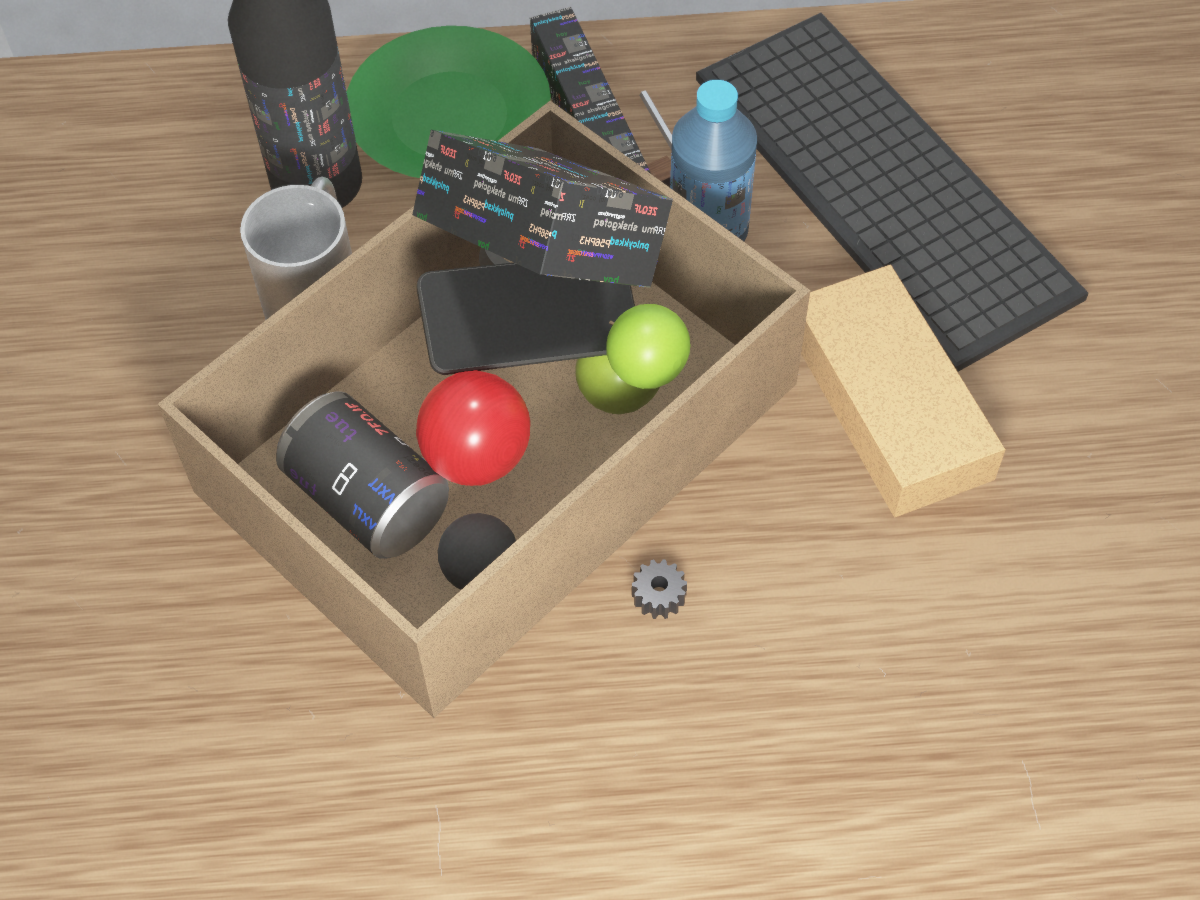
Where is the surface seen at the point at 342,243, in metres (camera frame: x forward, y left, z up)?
(1.311, 0.189, 0.152)

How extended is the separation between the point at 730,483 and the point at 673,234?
0.192 meters

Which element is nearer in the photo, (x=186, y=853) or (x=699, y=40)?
(x=186, y=853)

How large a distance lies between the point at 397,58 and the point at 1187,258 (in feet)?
2.214

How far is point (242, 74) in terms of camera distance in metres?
1.339

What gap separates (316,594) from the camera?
1.241m

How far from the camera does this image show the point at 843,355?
132.2 centimetres

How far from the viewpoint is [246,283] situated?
1.420 m

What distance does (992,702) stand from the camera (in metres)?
1.225

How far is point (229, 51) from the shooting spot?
1551mm

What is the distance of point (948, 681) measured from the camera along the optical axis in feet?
4.047

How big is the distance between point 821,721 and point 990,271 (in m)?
0.401

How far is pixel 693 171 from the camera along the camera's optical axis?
4.409 ft

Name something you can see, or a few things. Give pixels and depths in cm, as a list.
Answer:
- ball [472,546]: 122.7 cm

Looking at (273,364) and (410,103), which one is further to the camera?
(410,103)

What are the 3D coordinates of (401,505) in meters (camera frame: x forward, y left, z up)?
(1.229, 0.137, -0.038)

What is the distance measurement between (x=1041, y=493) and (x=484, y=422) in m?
0.418
